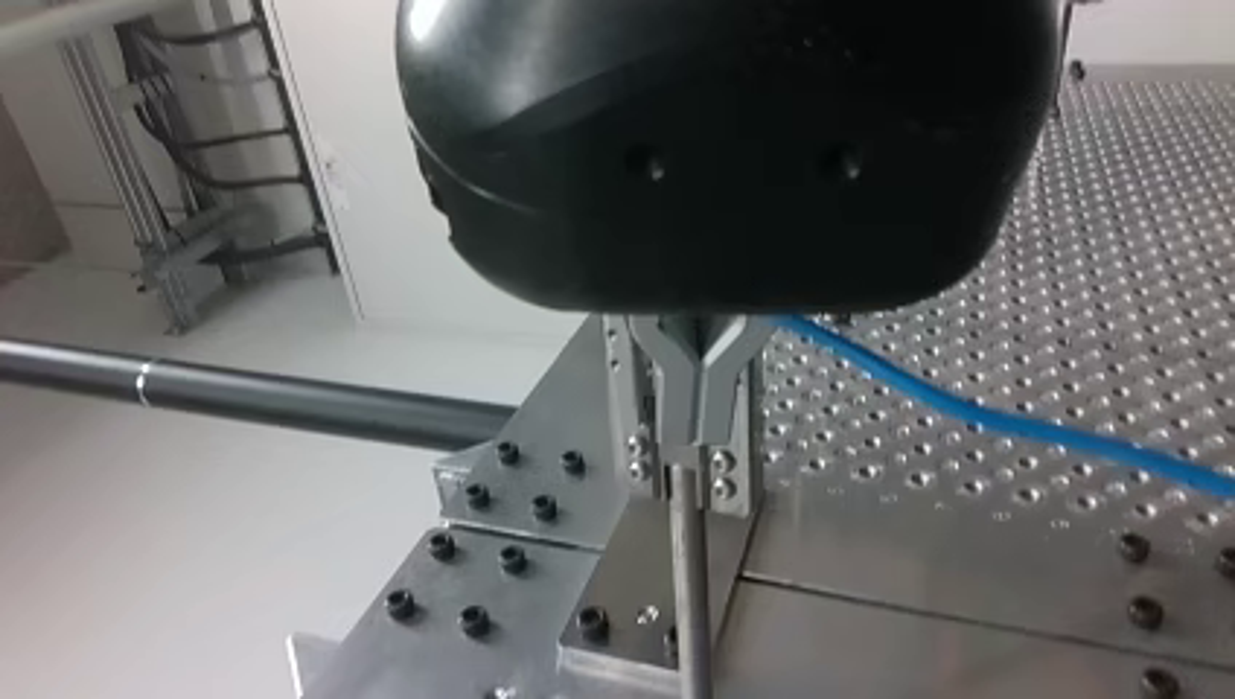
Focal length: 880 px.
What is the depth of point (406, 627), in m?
0.312
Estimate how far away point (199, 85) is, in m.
1.976
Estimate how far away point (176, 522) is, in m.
1.473
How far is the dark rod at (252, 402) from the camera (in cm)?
51.7
